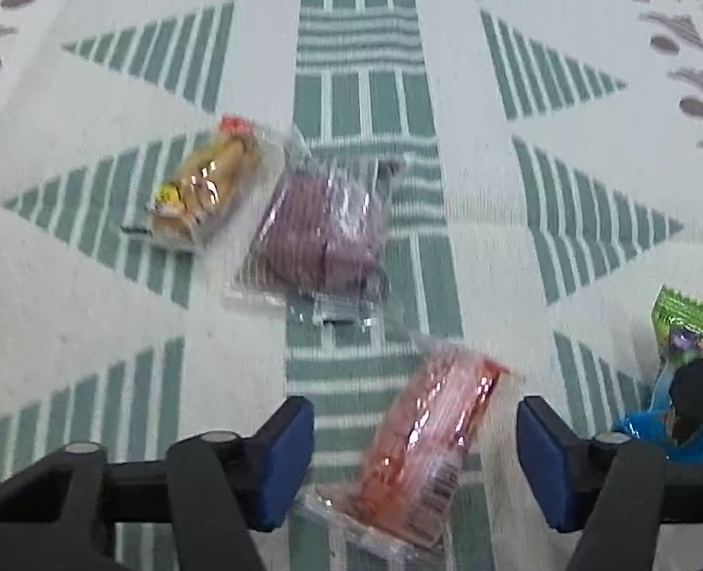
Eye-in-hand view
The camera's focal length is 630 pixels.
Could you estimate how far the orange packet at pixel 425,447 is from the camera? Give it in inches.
5.9
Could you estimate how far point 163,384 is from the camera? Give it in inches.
6.6
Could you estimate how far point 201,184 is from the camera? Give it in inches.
7.5
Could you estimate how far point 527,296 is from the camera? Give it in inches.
7.8
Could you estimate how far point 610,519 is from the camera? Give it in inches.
2.8
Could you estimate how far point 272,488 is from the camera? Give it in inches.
4.1
